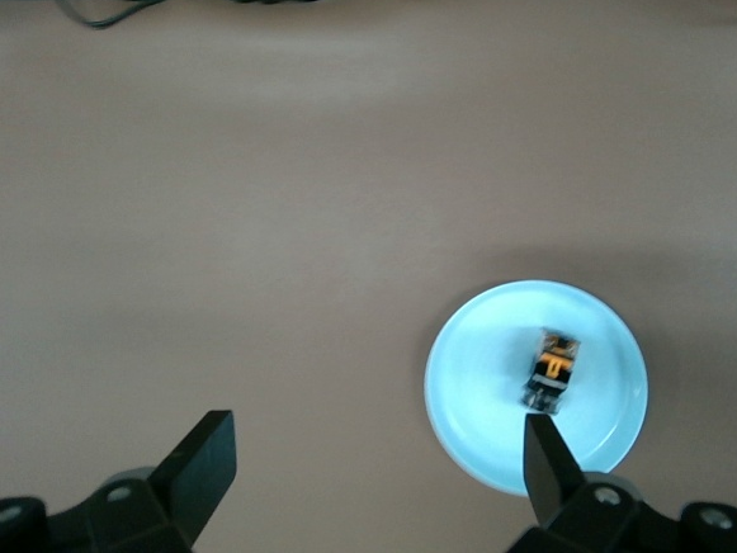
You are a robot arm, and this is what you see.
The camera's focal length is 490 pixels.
To line up with the white plate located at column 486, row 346, the gripper must shift right.
